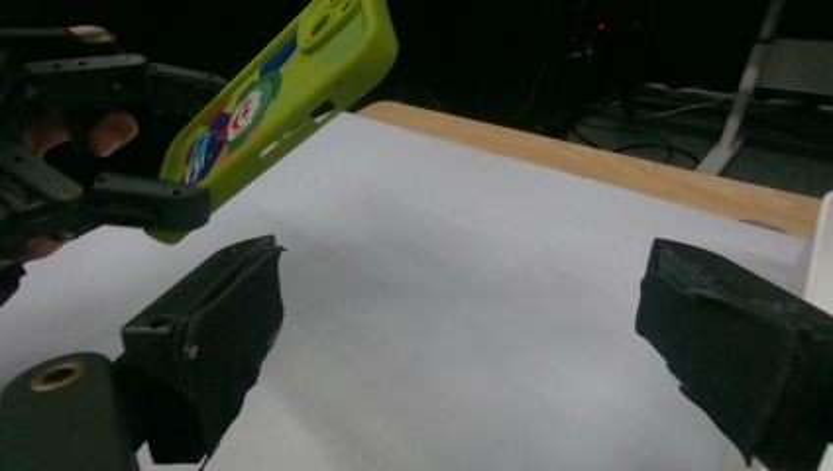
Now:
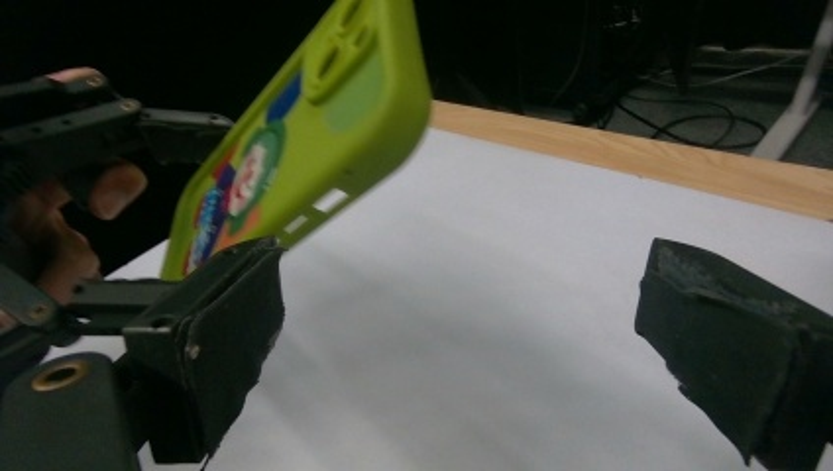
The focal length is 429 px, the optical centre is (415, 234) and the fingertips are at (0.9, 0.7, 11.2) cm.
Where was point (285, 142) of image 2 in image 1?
[281, 82]
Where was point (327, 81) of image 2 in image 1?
[318, 36]
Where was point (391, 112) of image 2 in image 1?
[372, 43]
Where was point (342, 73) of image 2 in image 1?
[331, 30]
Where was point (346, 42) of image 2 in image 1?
[335, 10]
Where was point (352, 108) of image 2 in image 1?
[337, 46]
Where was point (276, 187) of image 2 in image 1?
[275, 109]
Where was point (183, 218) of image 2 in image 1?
[173, 159]
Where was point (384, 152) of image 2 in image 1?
[367, 68]
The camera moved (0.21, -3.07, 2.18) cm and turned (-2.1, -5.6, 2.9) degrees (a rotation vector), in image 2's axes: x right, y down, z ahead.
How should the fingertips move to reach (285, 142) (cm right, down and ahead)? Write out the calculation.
Same point in image 1: (281, 82)
Lens distortion: small
With the camera's turn undone = (281, 82) rotated by (2.1, 5.6, -2.9) degrees = (317, 74)
Parallax in y = 74 − 142 = -68 px
Pixels from centre = 74 − 234 = -160 px
Depth = (focal length × move down − pixels from centre × move ahead) / parallax = (429 × (-3.07) − (-160) × 2.18) / (-68) = (-1317.03 − (-348.8)) / (-68) = -968.23 / (-68) = 14.2 cm
Right of the camera = (x − centre x) × depth / focal length = (285 − 415) × 14.2 / 429 = -4.3 cm
Down from the camera = (y − centre y) × depth / focal length = (142 − 234) × 14.2 / 429 = -3.0 cm
From the fingertips = (right, down, depth) − fingertips = (-4.3, -3.0, 14.2) − (0.9, 0.7, 11.2) = (-5.2, -3.7, 3.0) cm
Between the fingers? no
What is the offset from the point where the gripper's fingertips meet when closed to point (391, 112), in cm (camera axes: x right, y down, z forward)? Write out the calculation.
Same point in image 1: (372, 43)
Lens distortion: small
With the camera's turn undone = (372, 43) rotated by (2.1, 5.6, -2.9) degrees = (404, 26)
Parallax in y = 26 − 112 = -86 px
Pixels from centre = 26 − 234 = -208 px
Depth = (focal length × move down − pixels from centre × move ahead) / parallax = (429 × (-3.07) − (-208) × 2.18) / (-86) = (-1317.03 − (-453.44)) / (-86) = -863.59 / (-86) = 10.0 cm
Right of the camera = (x − centre x) × depth / focal length = (391 − 415) × 10.0 / 429 = -0.6 cm
Down from the camera = (y − centre y) × depth / focal length = (112 − 234) × 10.0 / 429 = -2.8 cm
From the fingertips = (right, down, depth) − fingertips = (-0.6, -2.8, 10.0) − (0.9, 0.7, 11.2) = (-1.5, -3.5, -1.2) cm
Between the fingers? no
